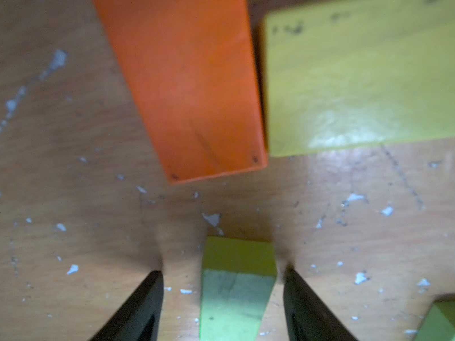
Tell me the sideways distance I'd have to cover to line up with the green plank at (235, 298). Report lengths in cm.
0.6 cm right
